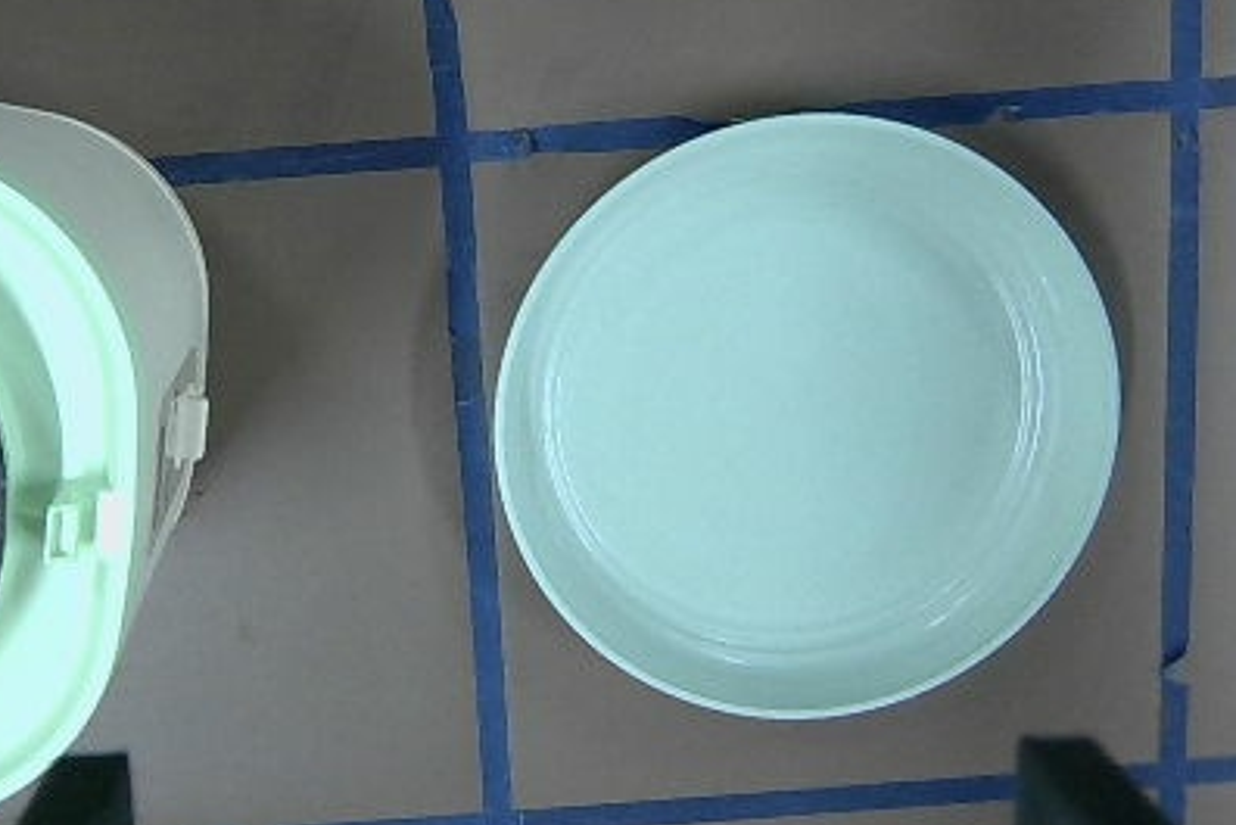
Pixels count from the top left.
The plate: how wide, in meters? 0.204 m
